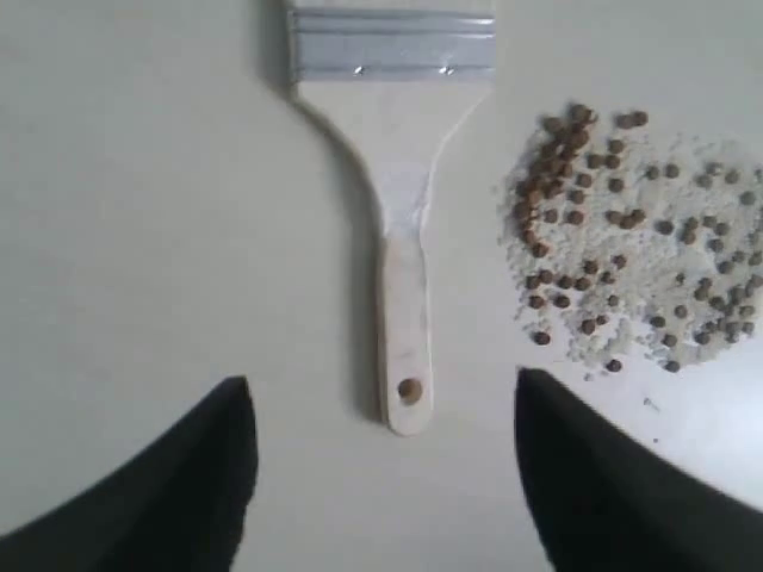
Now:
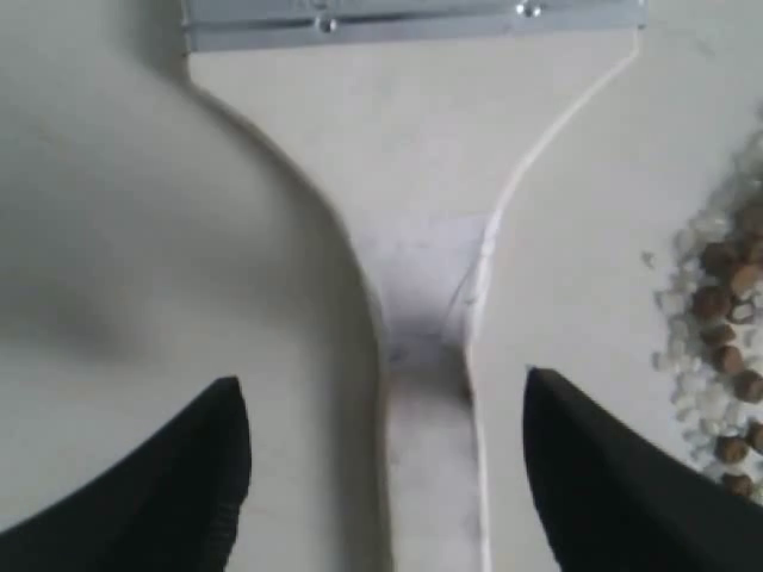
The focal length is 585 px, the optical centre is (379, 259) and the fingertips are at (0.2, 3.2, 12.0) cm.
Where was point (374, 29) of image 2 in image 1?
[383, 74]
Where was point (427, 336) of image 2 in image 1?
[403, 223]
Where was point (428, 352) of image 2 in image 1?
[403, 231]
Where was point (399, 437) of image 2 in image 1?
[389, 274]
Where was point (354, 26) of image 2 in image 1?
[374, 72]
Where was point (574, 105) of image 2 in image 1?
[463, 116]
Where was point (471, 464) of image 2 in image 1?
[422, 288]
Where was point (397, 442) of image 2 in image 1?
[388, 277]
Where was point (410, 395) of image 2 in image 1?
[394, 253]
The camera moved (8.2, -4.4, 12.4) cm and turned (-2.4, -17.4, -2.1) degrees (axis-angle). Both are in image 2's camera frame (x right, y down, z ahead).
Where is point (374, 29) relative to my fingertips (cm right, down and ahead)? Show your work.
Match in image 1: (383, 74)
Lens distortion: small
With the camera's turn undone = (383, 74) rotated by (2.4, 17.4, 2.1) degrees = (576, 40)
Shift in x = 576 - 374 = 202 px
Pixels from centre = 576 - 379 = 197 px
Depth = (focal length * move right - pixels from centre * move ahead) / shift = (585 * 8.2 - 197 * 12.4) / 202 = (4797 - 2442.8) / 202 = 2354.2 / 202 = 11.7 cm
Right of the camera = (x - centre x) * depth / focal length = (374 - 379) * 11.7 / 585 = -0.1 cm
Down from the camera = (y - centre y) * depth / focal length = (29 - 259) * 11.7 / 585 = -4.6 cm
From the fingertips = (right, down, depth) - fingertips = (-0.1, -4.6, 11.7) - (0.2, 3.2, 12.0) = (-0.3, -7.8, -0.3) cm
Between the fingers? no
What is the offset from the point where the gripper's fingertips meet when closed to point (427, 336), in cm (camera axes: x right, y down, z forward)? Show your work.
Match in image 1: (403, 223)
Lens distortion: small
With the camera's turn undone = (403, 223) rotated by (2.4, 17.4, 2.1) degrees = (591, 200)
Shift in x = 591 - 427 = 164 px
Pixels from centre = 591 - 379 = 212 px
Depth = (focal length * move right - pixels from centre * move ahead) / shift = (585 * 8.2 - 212 * 12.4) / 164 = (4797 - 2628.8) / 164 = 2168.2 / 164 = 13.2 cm
Right of the camera = (x - centre x) * depth / focal length = (427 - 379) * 13.2 / 585 = 1.1 cm
Down from the camera = (y - centre y) * depth / focal length = (336 - 259) * 13.2 / 585 = 1.7 cm
From the fingertips = (right, down, depth) - fingertips = (1.1, 1.7, 13.2) - (0.2, 3.2, 12.0) = (0.9, -1.5, 1.2) cm
Between the fingers? no
